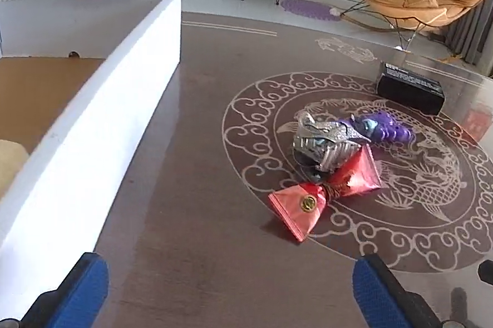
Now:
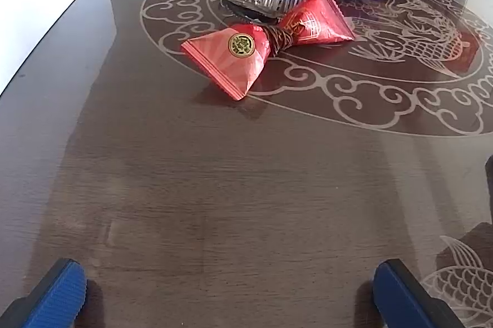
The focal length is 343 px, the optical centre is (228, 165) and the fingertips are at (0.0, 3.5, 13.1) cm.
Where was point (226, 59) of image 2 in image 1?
[296, 211]
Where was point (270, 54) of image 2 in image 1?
[324, 207]
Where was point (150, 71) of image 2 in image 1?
[239, 206]
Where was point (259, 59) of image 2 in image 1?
[317, 213]
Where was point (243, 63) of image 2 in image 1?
[308, 216]
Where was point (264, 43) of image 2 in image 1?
[322, 201]
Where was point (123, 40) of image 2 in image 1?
[213, 166]
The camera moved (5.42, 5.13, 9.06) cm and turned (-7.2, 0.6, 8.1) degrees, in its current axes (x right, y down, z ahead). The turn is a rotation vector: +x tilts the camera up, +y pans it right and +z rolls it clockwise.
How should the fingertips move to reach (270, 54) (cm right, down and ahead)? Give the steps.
In image 1: (324, 207)
Lens distortion: small
Without the rotation = (324, 207) rotated by (7.2, -0.6, -8.1) degrees = (322, 150)
Shift in y = 150 - 54 = 96 px
Pixels from centre = 150 - 165 = -15 px
Depth = (focal length × move down - pixels from centre × move ahead) / shift = (343 × 5.13 - (-15) × 9.06) / 96 = (1759.59 - (-135.9)) / 96 = 1895.49 / 96 = 19.7 cm
Right of the camera ≈ 2.5 cm
Down from the camera ≈ -6.7 cm
Offset = (right, down, depth) - fingertips = (2.5, -6.7, 19.7) - (0.0, 3.5, 13.1) = (2.5, -10.2, 6.6) cm
Is that point where the fingertips would close? no
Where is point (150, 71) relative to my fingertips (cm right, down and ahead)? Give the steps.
In image 1: (239, 206)
Lens distortion: small
Without the rotation = (239, 206) rotated by (7.2, -0.6, -8.1) degrees = (238, 161)
Shift in y = 161 - 71 = 90 px
Pixels from centre = 161 - 165 = -4 px
Depth = (focal length × move down - pixels from centre × move ahead) / shift = (343 × 5.13 - (-4) × 9.06) / 90 = (1759.59 - (-36.24)) / 90 = 1795.83 / 90 = 20.0 cm
Right of the camera ≈ -4.7 cm
Down from the camera ≈ -5.7 cm
Offset = (right, down, depth) - fingertips = (-4.7, -5.7, 20.0) - (0.0, 3.5, 13.1) = (-4.7, -9.2, 6.9) cm
Is that point where the fingertips would close? no
